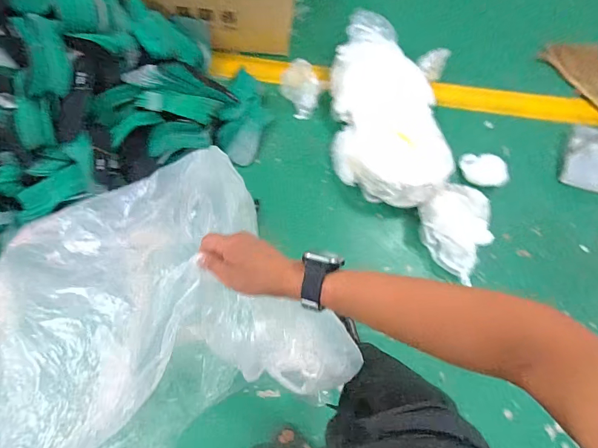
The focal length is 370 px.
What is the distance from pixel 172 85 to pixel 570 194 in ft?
5.459

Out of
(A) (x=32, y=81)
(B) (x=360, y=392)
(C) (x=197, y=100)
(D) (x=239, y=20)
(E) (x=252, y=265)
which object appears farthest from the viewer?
(D) (x=239, y=20)

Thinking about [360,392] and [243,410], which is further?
[243,410]

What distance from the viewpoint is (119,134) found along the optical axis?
1290 millimetres

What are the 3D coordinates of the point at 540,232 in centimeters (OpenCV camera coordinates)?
(98.5, 3.6, 154.5)

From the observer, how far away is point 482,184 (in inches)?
64.20

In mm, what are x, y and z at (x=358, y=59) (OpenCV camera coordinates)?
(246, -688, 1553)

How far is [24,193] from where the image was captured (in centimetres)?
123.4

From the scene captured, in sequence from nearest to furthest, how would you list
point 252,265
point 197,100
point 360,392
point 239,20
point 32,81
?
point 252,265, point 360,392, point 32,81, point 197,100, point 239,20

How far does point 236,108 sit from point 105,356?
115.7cm

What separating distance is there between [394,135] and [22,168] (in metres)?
1.399

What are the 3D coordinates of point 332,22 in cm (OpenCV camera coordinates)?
(17.1, -104.7, 192.7)

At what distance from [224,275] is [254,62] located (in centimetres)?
149.1

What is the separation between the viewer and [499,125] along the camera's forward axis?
1657 millimetres

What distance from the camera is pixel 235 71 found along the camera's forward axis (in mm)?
1617

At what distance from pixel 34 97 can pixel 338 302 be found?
4.408 feet

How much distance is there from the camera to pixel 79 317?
0.606 m

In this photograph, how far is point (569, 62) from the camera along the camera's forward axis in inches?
74.72

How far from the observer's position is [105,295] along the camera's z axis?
2.108 ft

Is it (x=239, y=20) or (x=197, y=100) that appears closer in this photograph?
(x=197, y=100)

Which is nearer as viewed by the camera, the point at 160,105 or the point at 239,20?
the point at 160,105

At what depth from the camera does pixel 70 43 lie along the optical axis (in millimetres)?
1223

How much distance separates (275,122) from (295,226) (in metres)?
0.457
